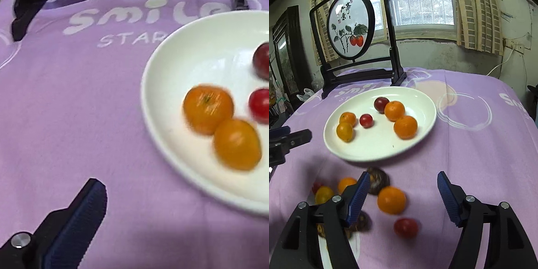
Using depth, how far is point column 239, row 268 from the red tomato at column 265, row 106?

roughly 132 millimeters

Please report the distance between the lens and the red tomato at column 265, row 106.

roughly 213 millimeters

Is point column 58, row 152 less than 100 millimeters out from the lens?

no

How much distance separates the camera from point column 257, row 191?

roughly 192 millimeters

